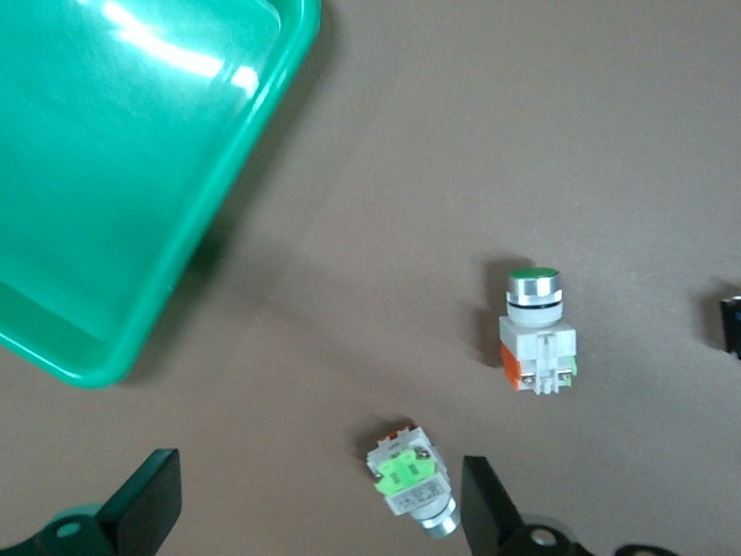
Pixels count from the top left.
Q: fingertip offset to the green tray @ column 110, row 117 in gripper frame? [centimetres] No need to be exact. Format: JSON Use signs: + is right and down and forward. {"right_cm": -12, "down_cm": -15, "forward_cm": 11}
